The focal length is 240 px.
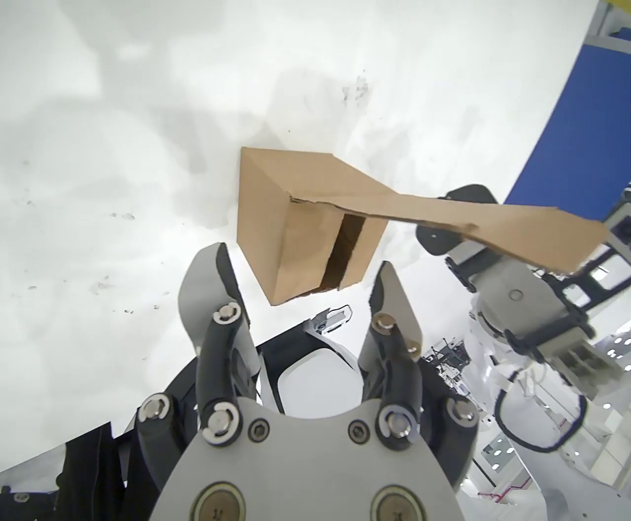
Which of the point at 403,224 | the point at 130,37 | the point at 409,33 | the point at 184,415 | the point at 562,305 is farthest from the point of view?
the point at 403,224

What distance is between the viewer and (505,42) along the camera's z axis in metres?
0.212

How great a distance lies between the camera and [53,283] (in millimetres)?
152

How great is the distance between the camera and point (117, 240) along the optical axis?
15.8 cm

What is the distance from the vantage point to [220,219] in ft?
0.619

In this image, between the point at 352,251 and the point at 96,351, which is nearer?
the point at 352,251

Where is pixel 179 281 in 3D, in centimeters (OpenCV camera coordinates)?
(-11.2, 1.3, 20.5)

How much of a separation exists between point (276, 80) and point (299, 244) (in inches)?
4.28

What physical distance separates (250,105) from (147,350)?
24.4cm

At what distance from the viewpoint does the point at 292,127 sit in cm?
17.1

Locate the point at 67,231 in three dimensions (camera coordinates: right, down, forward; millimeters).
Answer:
(-150, -23, 139)

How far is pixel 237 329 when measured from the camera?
82 millimetres

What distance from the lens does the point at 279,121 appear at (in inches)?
6.44

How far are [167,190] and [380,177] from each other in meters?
0.201

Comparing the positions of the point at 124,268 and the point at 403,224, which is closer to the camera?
the point at 124,268

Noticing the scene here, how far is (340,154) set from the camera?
0.206 m

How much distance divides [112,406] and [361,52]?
0.424 m

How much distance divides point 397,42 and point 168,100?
0.555 ft

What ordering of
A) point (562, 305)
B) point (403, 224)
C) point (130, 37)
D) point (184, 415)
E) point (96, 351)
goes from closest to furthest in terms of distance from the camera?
point (184, 415) → point (130, 37) → point (562, 305) → point (96, 351) → point (403, 224)

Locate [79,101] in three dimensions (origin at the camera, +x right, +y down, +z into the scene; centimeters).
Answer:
(-11.4, -8.3, 10.7)

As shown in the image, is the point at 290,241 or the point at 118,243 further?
the point at 118,243

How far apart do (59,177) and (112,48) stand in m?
0.074

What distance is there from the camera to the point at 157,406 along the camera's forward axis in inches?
2.87
